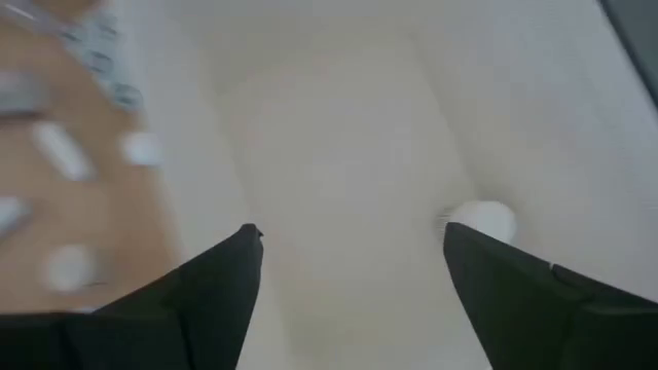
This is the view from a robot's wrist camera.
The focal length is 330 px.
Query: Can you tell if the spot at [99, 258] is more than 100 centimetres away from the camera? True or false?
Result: false
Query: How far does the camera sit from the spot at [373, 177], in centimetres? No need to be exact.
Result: approx. 42 centimetres
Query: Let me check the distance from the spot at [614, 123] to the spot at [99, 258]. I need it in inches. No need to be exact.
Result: approx. 21 inches
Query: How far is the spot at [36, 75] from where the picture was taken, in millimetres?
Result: approx. 435 millimetres
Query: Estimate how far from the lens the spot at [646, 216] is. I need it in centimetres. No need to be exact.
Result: approx. 24 centimetres
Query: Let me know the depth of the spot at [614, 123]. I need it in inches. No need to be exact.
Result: approx. 10 inches
